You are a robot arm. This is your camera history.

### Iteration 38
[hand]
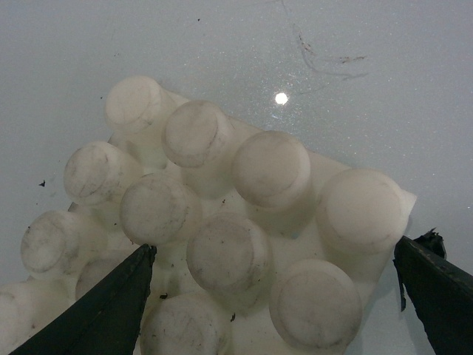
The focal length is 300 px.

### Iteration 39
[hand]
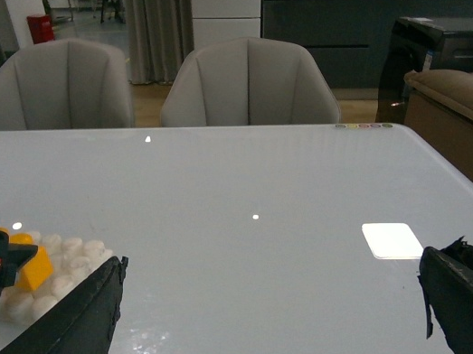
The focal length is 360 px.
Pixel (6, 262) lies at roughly 12.5 inches from the camera.
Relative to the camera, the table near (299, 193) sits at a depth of 24.7 inches.
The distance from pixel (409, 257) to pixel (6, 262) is 18.5 inches.
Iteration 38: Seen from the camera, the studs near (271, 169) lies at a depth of 3.9 inches.
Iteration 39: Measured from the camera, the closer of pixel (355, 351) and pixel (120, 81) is pixel (355, 351).
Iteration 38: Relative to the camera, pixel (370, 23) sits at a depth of 5.3 inches.
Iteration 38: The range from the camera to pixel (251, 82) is 5.6 inches.
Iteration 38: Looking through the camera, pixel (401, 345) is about 3.9 inches away.
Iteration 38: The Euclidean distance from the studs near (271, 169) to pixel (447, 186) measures 2.7 inches.
